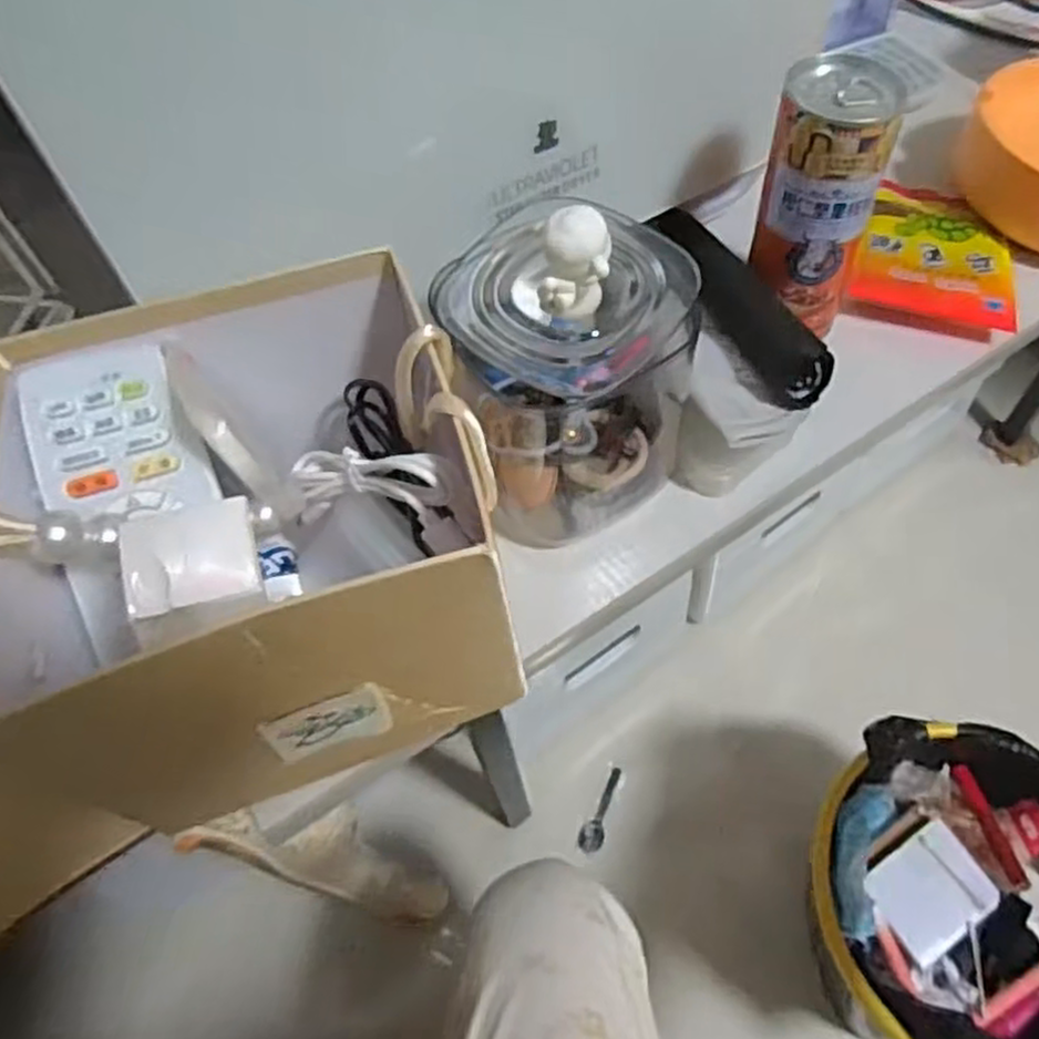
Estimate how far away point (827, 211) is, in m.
0.362
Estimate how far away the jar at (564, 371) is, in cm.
33.2
